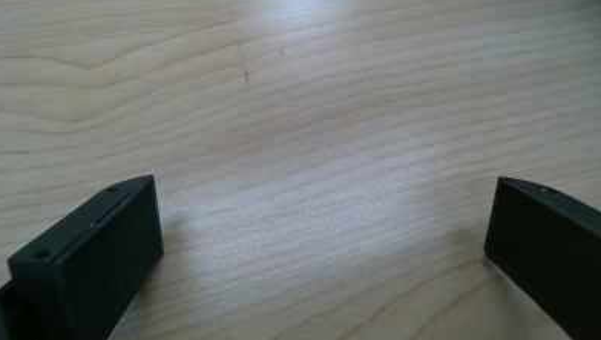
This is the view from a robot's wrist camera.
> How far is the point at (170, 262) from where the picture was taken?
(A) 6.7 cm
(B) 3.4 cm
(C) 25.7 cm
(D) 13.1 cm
D
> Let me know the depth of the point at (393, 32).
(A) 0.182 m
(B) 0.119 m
A
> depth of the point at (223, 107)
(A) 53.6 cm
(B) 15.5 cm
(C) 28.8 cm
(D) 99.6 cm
B
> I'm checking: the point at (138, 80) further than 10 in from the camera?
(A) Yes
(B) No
B
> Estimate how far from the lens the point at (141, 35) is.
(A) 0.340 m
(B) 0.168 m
B
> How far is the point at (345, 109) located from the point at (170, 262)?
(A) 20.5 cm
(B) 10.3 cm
B
